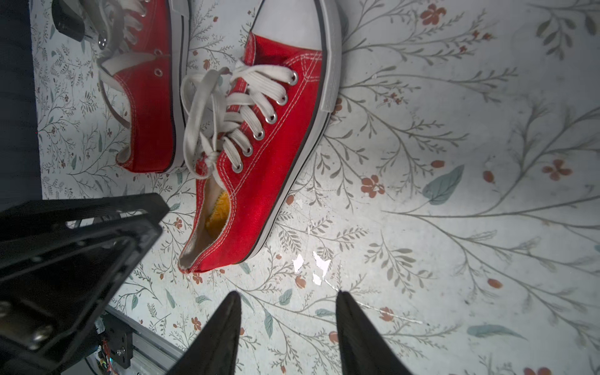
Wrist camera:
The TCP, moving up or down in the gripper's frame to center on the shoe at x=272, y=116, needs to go 5.8 centimetres up.
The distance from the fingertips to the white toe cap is 18.5 centimetres.
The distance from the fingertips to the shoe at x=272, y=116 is 12.2 centimetres.
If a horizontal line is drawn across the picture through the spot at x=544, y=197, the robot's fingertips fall below it.
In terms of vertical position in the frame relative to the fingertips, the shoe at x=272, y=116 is further up.
